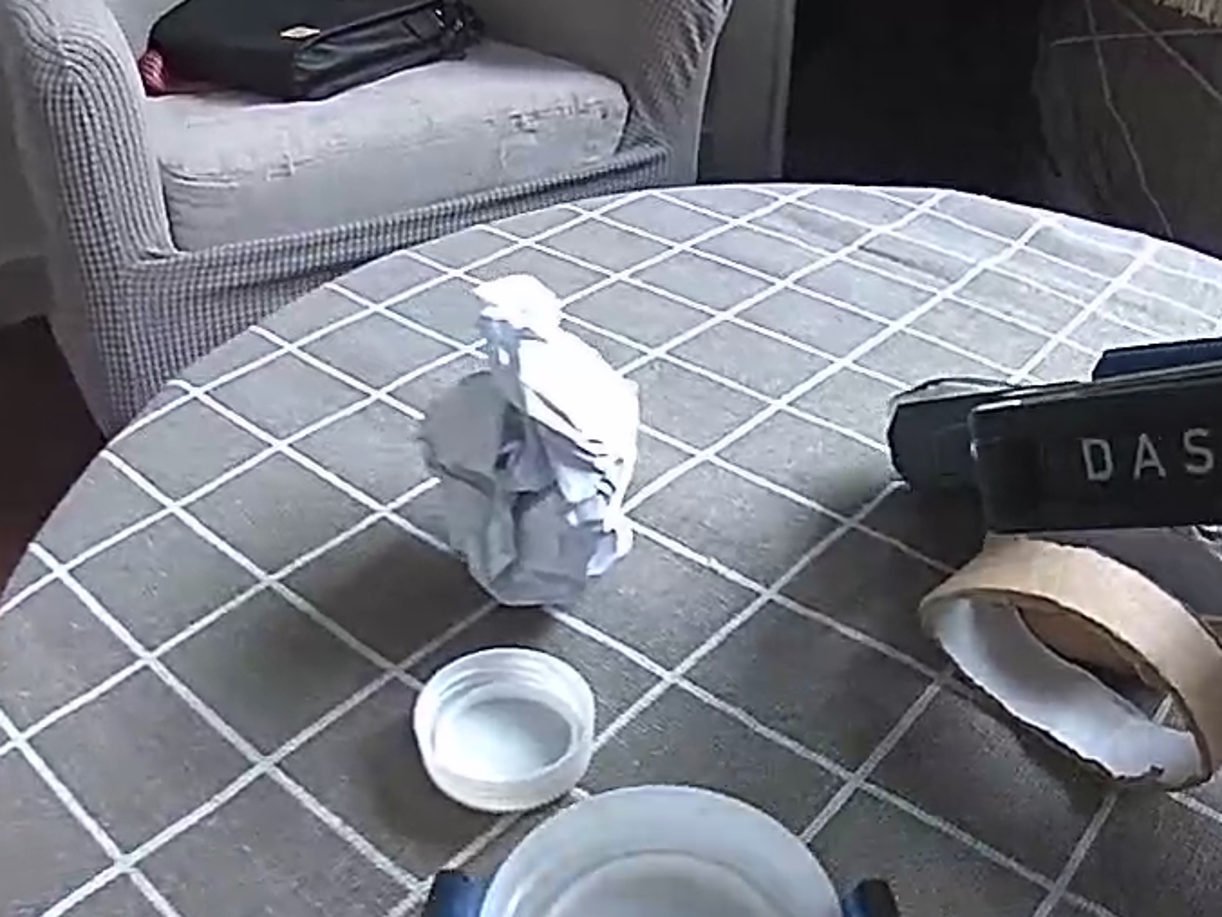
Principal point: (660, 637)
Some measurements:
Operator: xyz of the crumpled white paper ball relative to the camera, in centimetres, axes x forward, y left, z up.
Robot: [19.6, 2.1, 2.7]
